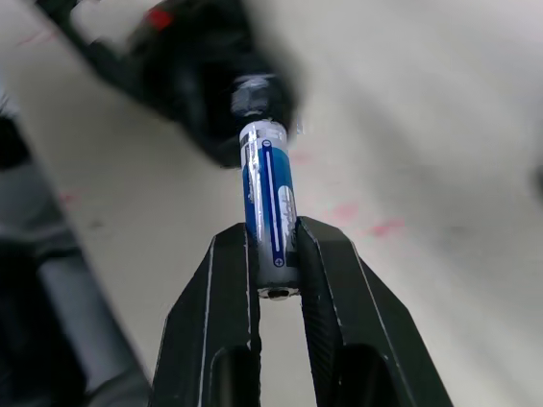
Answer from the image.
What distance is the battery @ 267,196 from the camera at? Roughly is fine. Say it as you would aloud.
ten centimetres
